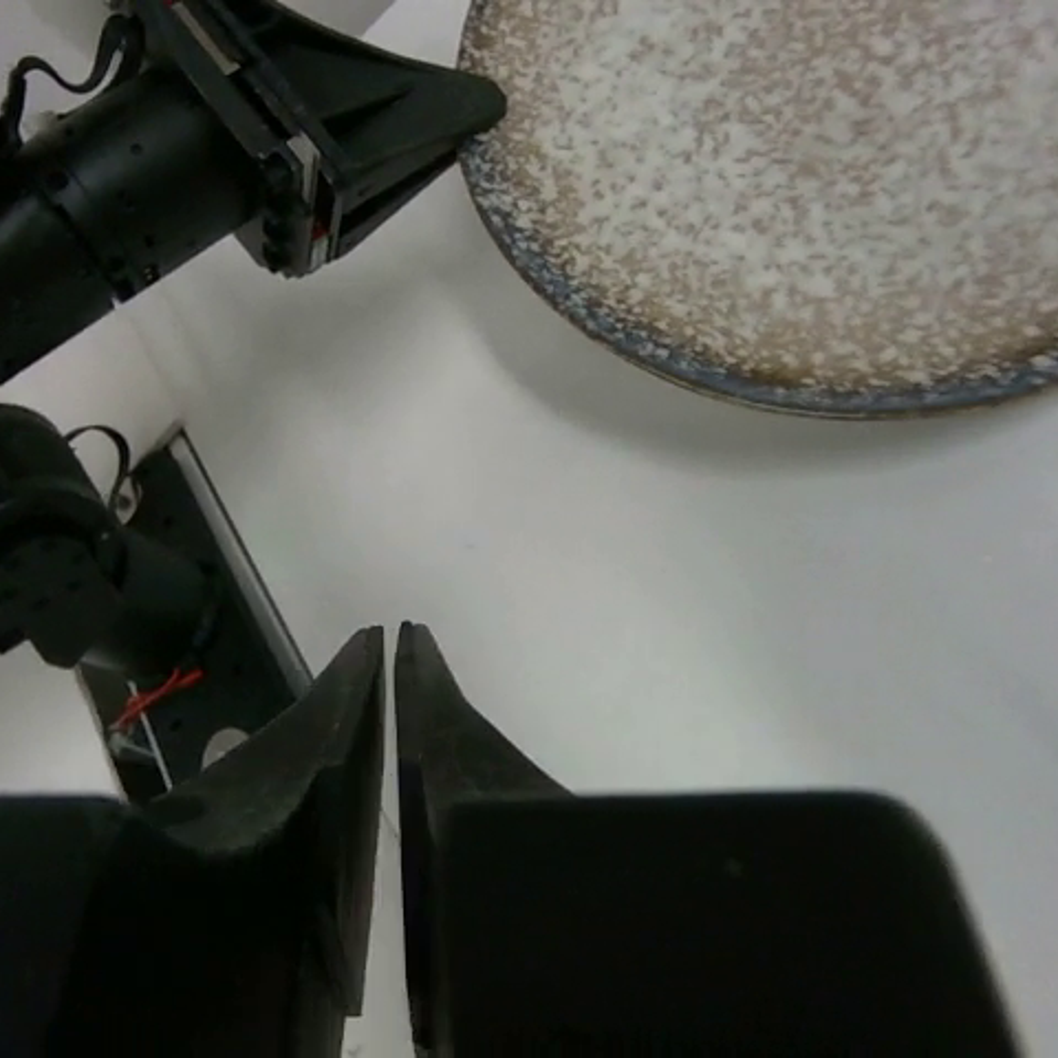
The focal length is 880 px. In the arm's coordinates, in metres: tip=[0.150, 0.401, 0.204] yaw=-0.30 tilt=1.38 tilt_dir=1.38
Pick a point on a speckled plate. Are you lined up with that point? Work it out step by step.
Speckled plate: at (812, 208)
Where the gripper would land if lowered straight down: (669, 804)
Offset right in the image ≈ 0.088 m
Offset up in the image ≈ 0.184 m
Image right, in the arm's axes = (cos(yaw), sin(yaw)) = (cos(-0.30), sin(-0.30)) = (0.955, -0.296)
Image up, in the arm's axes = (-sin(yaw), cos(yaw)) = (0.296, 0.955)
Move = offset right × image right + offset up × image up = 0.088 × (0.955, -0.296) + 0.184 × (0.296, 0.955) = (0.139, 0.150) m
Target = tip + move = (0.150, 0.401) + (0.139, 0.150) = (0.289, 0.551) m
Length of the move = √(0.139² + 0.150²) = 0.205 m
Lined up (within 0.02 m)? 0.205 ≥ 0.02, so no
